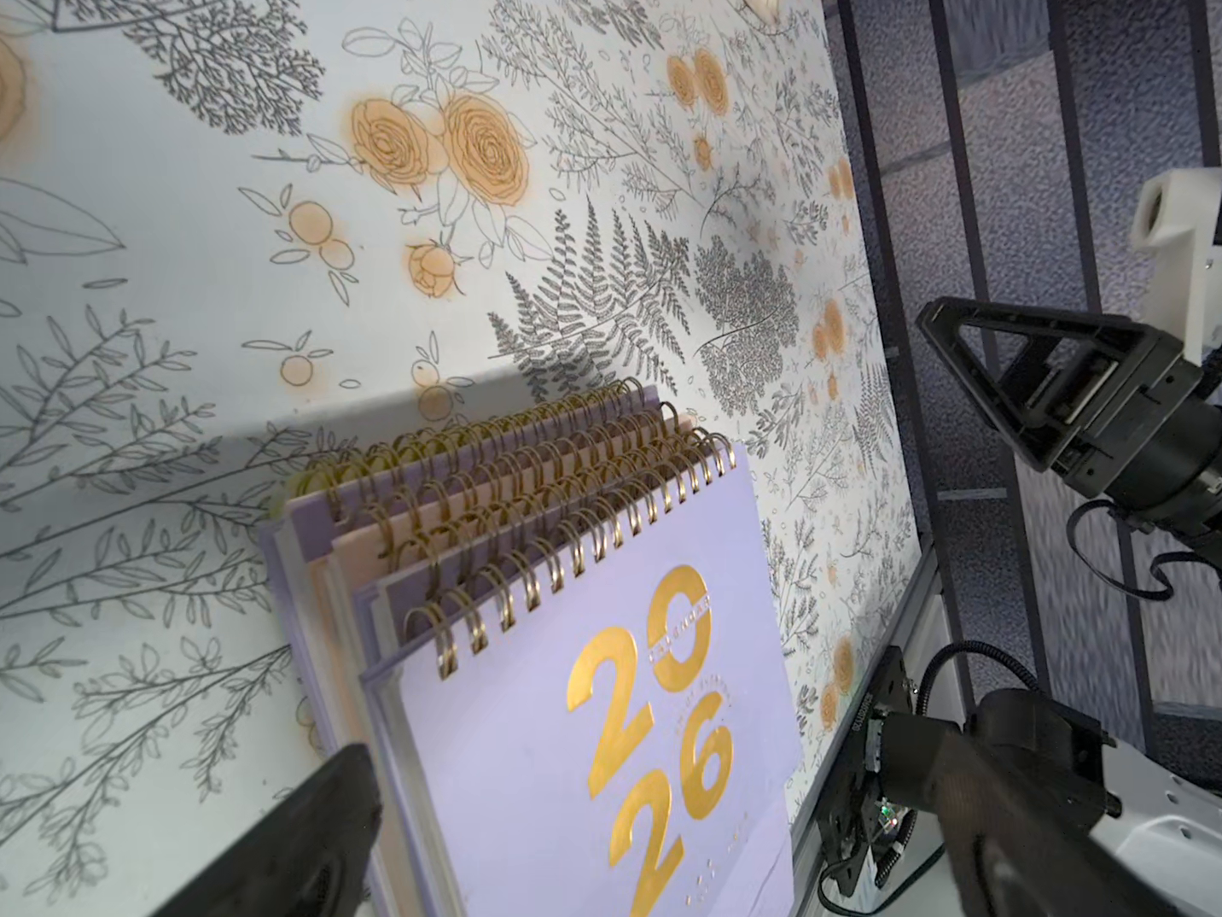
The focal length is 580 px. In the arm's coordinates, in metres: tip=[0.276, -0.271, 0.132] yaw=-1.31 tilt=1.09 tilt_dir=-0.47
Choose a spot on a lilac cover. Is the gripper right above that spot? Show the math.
Lilac cover: at (493, 789)
Where the gripper would land: (480, 728)
Error right in the image ≈ 0.005 m
Error up in the image ≈ -0.012 m
Image right, in the arm's axes = (cos(yaw), sin(yaw)) = (cos(-1.31), sin(-1.31)) = (0.258, -0.966)
Image up, in the arm's axes = (-sin(yaw), cos(yaw)) = (0.966, 0.258)
Move = error right × image right + error up × image up = 0.005 × (0.258, -0.966) + (-0.012) × (0.966, 0.258) = (-0.010, -0.008) m
Target = tip + move = (0.276, -0.271) + (-0.010, -0.008) = (0.266, -0.279) m
Distance to move = √((-0.010)² + (-0.008)²) = 0.013 m
Lined up (within 0.02 m)? 0.013 < 0.02, so yes
